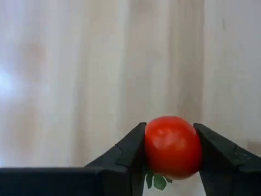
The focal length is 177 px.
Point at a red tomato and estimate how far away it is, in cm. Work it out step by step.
Location: (173, 147)
Opposite edges: (173, 116), (173, 179)
Size in pixels = 179 - 116 = 63 px
Real size: about 2.9 cm
Depth = focal length * real size / size in pixels = 177 * 2.9 / 63 = 8.1 cm
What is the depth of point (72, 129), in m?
0.17
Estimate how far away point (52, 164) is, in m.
0.17
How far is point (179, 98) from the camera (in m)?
0.16
